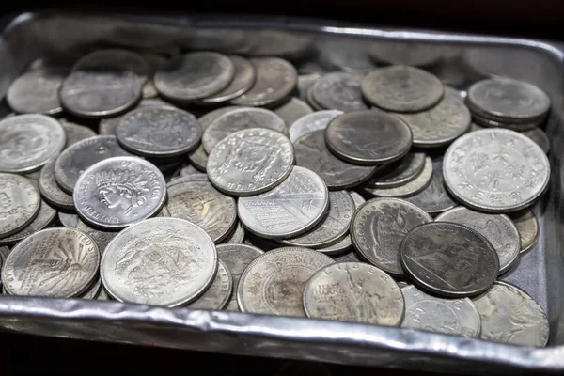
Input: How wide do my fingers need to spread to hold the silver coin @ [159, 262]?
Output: approx. 39 mm
